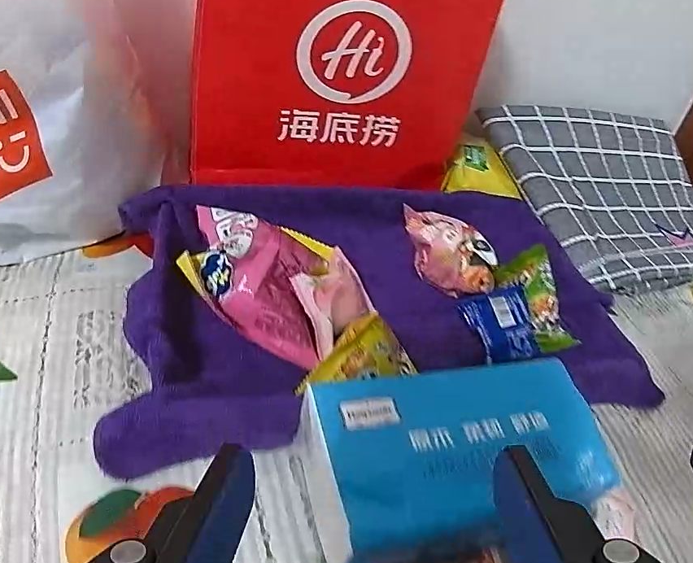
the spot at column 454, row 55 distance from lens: 358 mm.
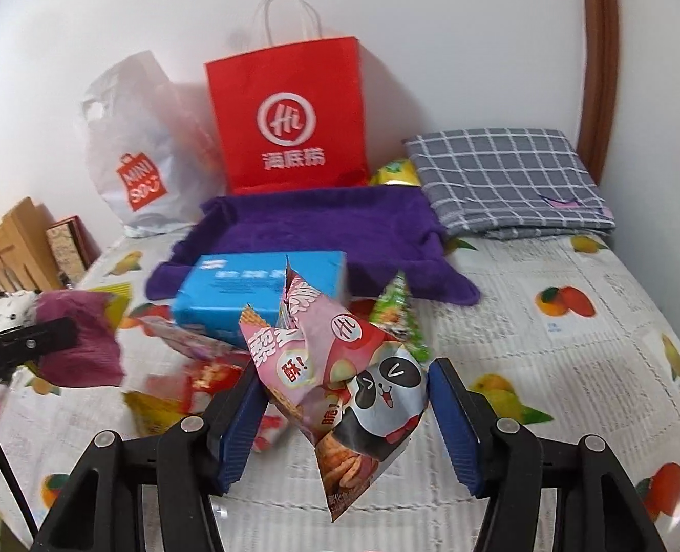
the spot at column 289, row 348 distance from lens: 96 mm.
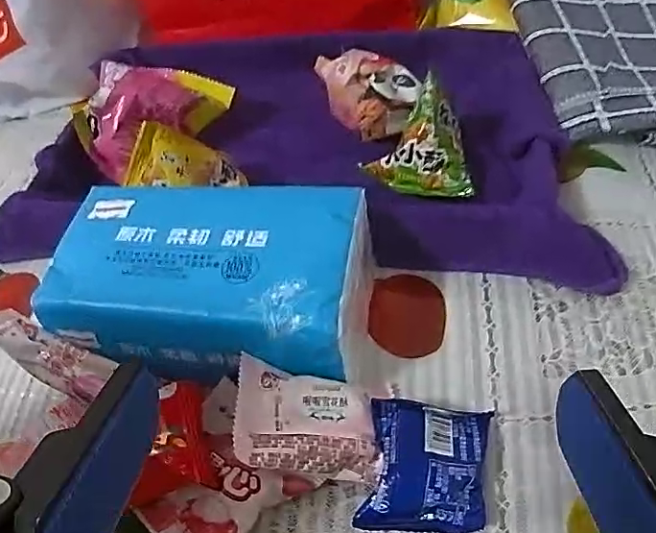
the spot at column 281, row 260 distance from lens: 253 mm.
